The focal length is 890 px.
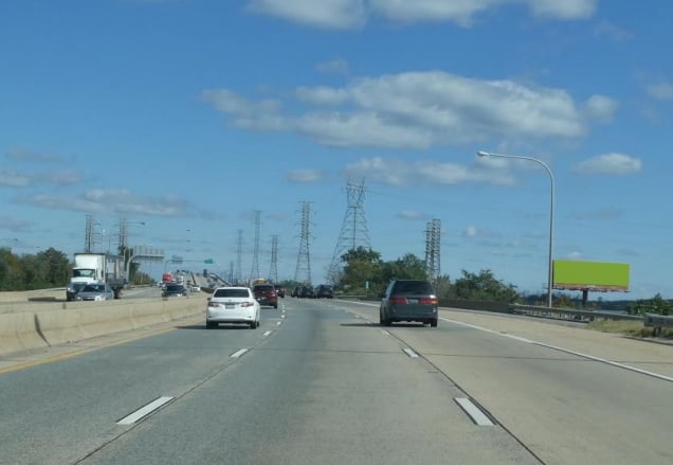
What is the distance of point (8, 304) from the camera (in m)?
54.0

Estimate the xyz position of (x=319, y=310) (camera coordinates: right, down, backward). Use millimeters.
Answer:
(-1079, 4841, -55094)

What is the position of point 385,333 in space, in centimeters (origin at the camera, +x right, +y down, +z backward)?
(171, 350, -3100)

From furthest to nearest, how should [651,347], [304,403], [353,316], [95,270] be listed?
[95,270], [353,316], [651,347], [304,403]

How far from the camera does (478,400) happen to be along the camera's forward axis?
43.4 feet

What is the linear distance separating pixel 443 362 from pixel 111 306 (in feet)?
44.9

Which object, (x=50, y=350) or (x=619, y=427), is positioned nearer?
(x=619, y=427)

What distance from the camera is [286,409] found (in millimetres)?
12102

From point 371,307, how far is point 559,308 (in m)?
17.4

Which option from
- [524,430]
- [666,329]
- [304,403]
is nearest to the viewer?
[524,430]

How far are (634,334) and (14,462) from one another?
96.4ft

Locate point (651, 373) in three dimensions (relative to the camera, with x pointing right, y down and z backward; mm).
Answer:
(6381, 2852, -18062)

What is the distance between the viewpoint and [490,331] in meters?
34.2

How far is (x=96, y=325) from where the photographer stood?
88.0 feet

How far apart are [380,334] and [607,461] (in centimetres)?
2150

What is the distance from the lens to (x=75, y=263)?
71312 mm

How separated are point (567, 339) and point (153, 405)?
67.0 feet

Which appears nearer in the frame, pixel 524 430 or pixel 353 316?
pixel 524 430

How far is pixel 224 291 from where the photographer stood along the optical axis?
33375mm

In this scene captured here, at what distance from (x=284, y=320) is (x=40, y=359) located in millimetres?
22834

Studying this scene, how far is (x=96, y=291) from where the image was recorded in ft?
188

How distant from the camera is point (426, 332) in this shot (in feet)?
106

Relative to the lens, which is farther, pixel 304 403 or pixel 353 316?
pixel 353 316
